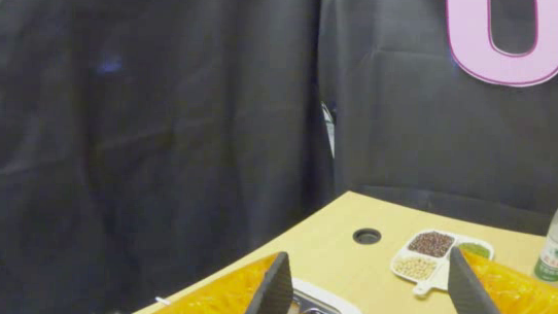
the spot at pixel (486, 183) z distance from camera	25.2 inches
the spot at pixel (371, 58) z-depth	28.3 inches
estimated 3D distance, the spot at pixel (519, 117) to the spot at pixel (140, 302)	39.9 inches
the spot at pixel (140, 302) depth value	29.3 inches
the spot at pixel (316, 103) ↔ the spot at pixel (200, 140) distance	11.6 inches
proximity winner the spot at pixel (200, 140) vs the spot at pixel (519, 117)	the spot at pixel (519, 117)
